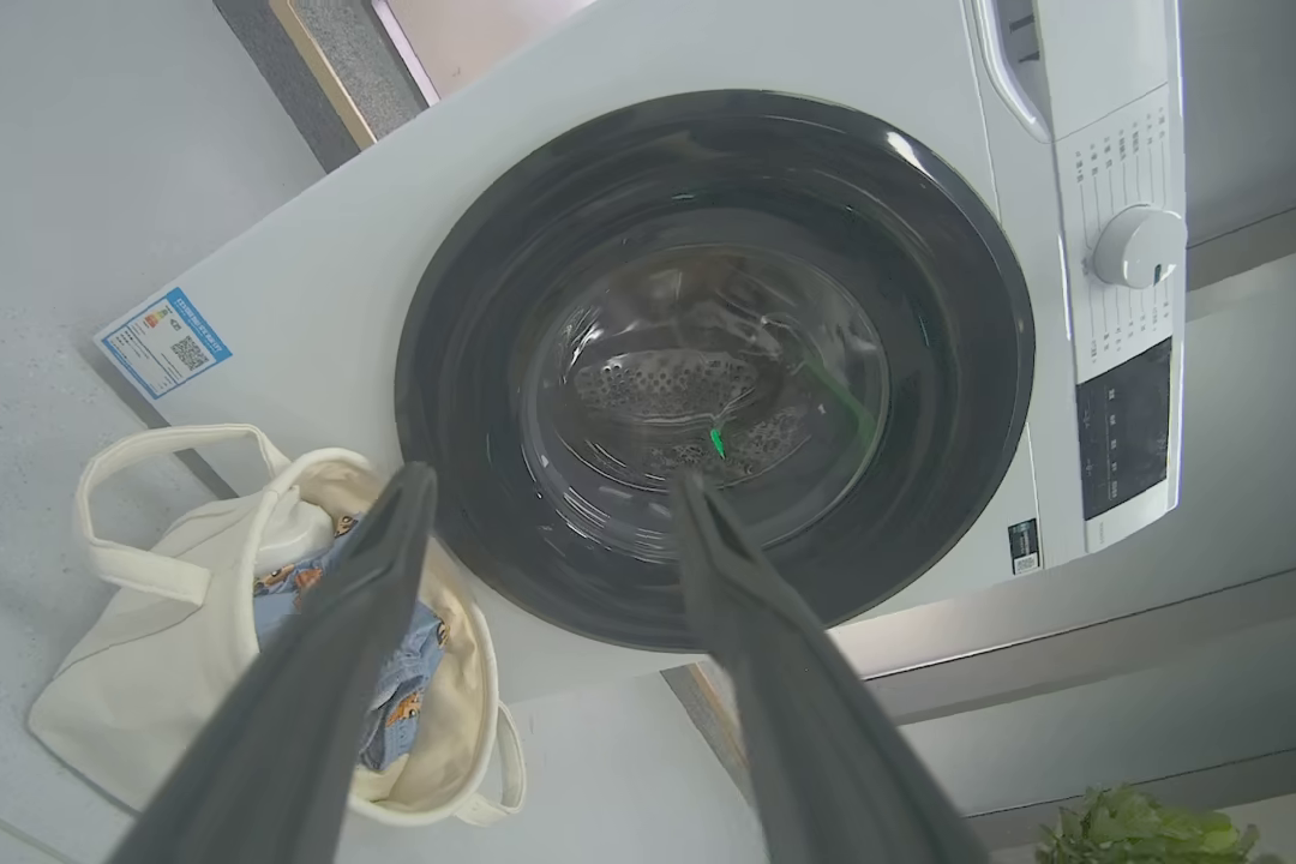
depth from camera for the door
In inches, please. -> 17.5
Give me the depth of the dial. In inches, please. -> 15.4
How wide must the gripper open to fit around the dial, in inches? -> 2.4
